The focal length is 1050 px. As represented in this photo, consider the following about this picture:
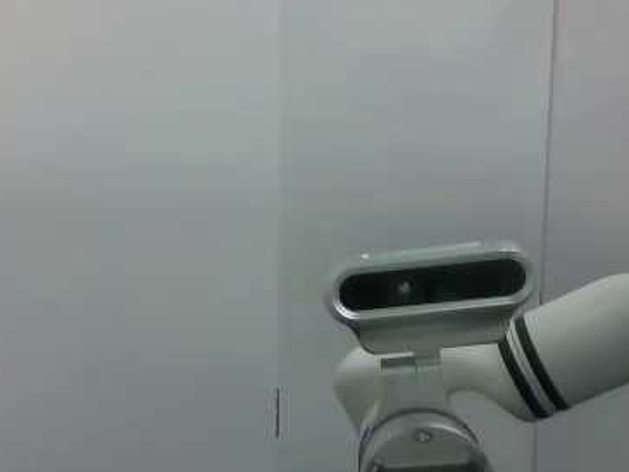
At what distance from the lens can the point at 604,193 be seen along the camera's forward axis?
1.003m

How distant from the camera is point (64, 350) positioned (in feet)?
2.717

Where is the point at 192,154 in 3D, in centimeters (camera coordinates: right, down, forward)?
(-9.8, -6.6, 84.4)

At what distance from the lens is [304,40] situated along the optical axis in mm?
933

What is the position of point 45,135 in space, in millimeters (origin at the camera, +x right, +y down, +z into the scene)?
(-213, -80, 827)

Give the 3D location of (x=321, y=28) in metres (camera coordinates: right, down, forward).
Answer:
(0.005, -0.181, 0.936)

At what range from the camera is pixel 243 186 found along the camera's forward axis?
851mm

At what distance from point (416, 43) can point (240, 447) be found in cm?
38.8

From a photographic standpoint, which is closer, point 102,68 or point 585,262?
point 102,68

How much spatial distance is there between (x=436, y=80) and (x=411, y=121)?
0.146 ft

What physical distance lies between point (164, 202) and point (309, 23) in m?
0.217

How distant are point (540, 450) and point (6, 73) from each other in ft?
2.021

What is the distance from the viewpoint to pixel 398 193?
0.939m

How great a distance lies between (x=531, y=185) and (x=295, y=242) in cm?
23.3

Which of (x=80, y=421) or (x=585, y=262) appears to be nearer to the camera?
(x=80, y=421)

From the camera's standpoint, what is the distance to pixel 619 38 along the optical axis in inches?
39.52

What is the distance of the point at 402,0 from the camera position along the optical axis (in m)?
0.955

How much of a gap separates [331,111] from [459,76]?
12.1 centimetres

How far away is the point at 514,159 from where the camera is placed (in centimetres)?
97.5

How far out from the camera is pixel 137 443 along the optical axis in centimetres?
83.6
